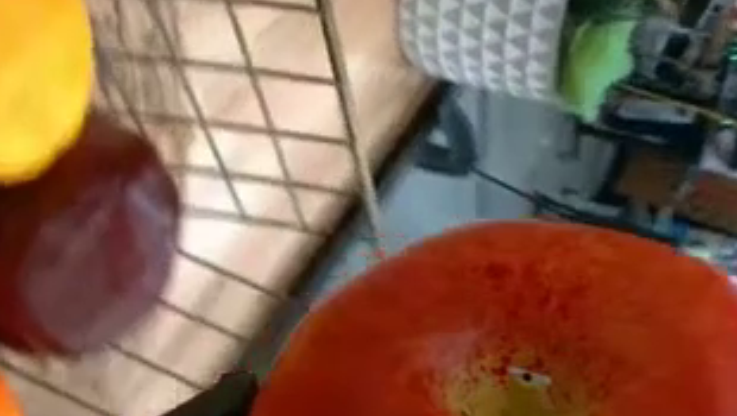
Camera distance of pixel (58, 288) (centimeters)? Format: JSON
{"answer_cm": 25.9}

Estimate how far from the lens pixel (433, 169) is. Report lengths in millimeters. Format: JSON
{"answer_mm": 736}

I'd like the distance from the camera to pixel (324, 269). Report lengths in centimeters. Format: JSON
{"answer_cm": 56.8}

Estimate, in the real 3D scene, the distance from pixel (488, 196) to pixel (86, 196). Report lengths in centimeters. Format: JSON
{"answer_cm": 373.7}

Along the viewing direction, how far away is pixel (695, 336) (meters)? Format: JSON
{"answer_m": 0.079}

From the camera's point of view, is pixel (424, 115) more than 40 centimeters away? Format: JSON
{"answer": true}

